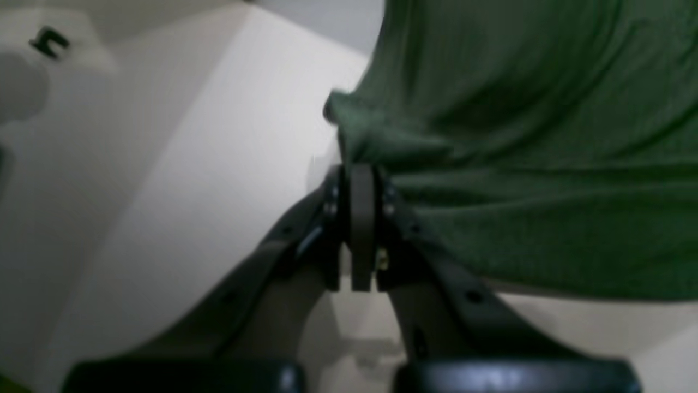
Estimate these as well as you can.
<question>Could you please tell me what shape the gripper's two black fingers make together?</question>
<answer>An upside-down V</answer>
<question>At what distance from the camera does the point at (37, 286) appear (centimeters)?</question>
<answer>roughly 32.0 cm</answer>
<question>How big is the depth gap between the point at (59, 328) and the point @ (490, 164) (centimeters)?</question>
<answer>roughly 6.4 cm</answer>
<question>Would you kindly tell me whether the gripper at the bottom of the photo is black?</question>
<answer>Yes, the gripper is black.</answer>
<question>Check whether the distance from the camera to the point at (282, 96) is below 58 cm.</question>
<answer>yes</answer>
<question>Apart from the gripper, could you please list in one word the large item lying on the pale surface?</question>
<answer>Fabric</answer>
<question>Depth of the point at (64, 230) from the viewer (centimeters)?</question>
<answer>roughly 32.3 cm</answer>
